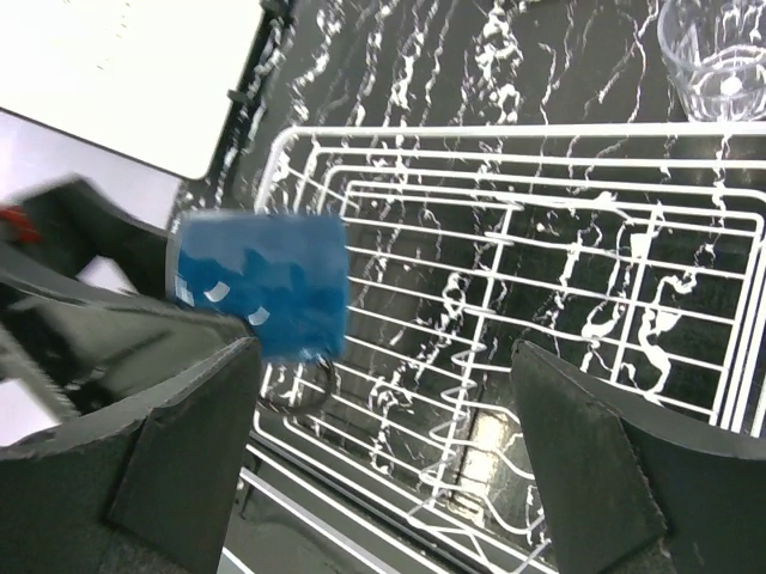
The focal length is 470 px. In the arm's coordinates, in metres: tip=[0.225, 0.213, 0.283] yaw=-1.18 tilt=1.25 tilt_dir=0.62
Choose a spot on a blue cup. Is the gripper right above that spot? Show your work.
Blue cup: pixel (263, 285)
Spot straight below the gripper: (582, 404)
Offset right in the image ~ -0.083 m
Offset up in the image ~ 0.044 m
Image right, in the arm's axes = (cos(yaw), sin(yaw)) = (cos(-1.18), sin(-1.18)) = (0.381, -0.925)
Image up, in the arm's axes = (-sin(yaw), cos(yaw)) = (0.925, 0.381)
Move = offset right * image right + offset up * image up = -0.083 * (0.381, -0.925) + 0.044 * (0.925, 0.381) = (0.009, 0.094) m
New position = tip + move = (0.225, 0.213) + (0.009, 0.094) = (0.234, 0.307) m
Length of the move = sqrt(0.009**2 + 0.094**2) = 0.094 m
Lined up (within 0.02 m)? 0.094 >= 0.02, so no
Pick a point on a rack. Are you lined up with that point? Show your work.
Rack: pixel (539, 257)
Spot straight below the gripper: (582, 404)
Offset right in the image ~ -0.018 m
Offset up in the image ~ 0.123 m
Image right, in the arm's axes = (cos(yaw), sin(yaw)) = (cos(-1.18), sin(-1.18)) = (0.381, -0.925)
Image up, in the arm's axes = (-sin(yaw), cos(yaw)) = (0.925, 0.381)
Move = offset right * image right + offset up * image up = -0.018 * (0.381, -0.925) + 0.123 * (0.925, 0.381) = (0.107, 0.064) m
New position = tip + move = (0.225, 0.213) + (0.107, 0.064) = (0.332, 0.277) m
Length of the move = sqrt(0.107**2 + 0.064**2) = 0.125 m
Lined up (within 0.02 m)? 0.125 >= 0.02, so no
